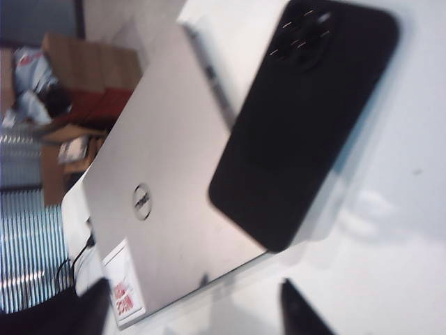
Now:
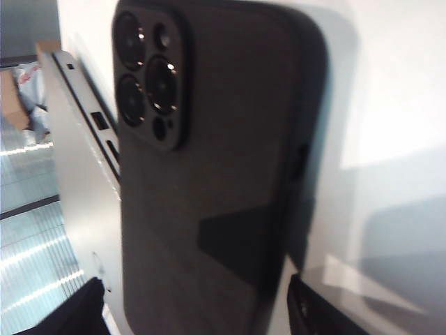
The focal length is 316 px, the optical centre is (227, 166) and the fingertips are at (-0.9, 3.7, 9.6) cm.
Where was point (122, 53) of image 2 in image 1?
[287, 22]
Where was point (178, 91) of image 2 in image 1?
[324, 42]
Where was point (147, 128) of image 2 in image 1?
[291, 60]
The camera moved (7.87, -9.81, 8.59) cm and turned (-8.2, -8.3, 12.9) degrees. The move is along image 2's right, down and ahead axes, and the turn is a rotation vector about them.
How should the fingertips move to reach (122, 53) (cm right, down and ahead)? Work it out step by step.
Match in image 1: (287, 22)
Lens distortion: small
With the camera's turn undone = (287, 22) rotated by (8.2, 8.3, -12.9) degrees = (299, -59)
Shift in x = 299 - 122 = 177 px
Pixels from centre = 299 - 227 = 72 px
Depth = (focal length * move right - pixels from centre * move ahead) / shift = (316 * 7.87 - 72 * 8.59) / 177 = (2486.92 - 618.48) / 177 = 1868.44 / 177 = 10.6 cm
Right of the camera = (x - centre x) * depth / focal length = (122 - 227) * 10.6 / 316 = -3.5 cm
Down from the camera = (y - centre y) * depth / focal length = (53 - 166) * 10.6 / 316 = -3.8 cm
Offset = (right, down, depth) - fingertips = (-3.5, -3.8, 10.6) - (-0.9, 3.7, 9.6) = (-2.6, -7.5, 1.0) cm
If I closed now, would that point be between the fingertips? no
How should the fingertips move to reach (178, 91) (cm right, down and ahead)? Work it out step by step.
Match in image 1: (324, 42)
Lens distortion: small
With the camera's turn undone = (324, 42) rotated by (8.2, 8.3, -12.9) degrees = (346, -49)
Shift in x = 346 - 178 = 168 px
Pixels from centre = 346 - 227 = 119 px
Depth = (focal length * move right - pixels from centre * move ahead) / shift = (316 * 7.87 - 119 * 8.59) / 168 = (2486.92 - 1022.21) / 168 = 1464.71 / 168 = 8.7 cm
Right of the camera = (x - centre x) * depth / focal length = (178 - 227) * 8.7 / 316 = -1.3 cm
Down from the camera = (y - centre y) * depth / focal length = (91 - 166) * 8.7 / 316 = -2.1 cm
Offset = (right, down, depth) - fingertips = (-1.3, -2.1, 8.7) - (-0.9, 3.7, 9.6) = (-0.4, -5.8, -0.9) cm
If I closed now, would that point be between the fingertips? no
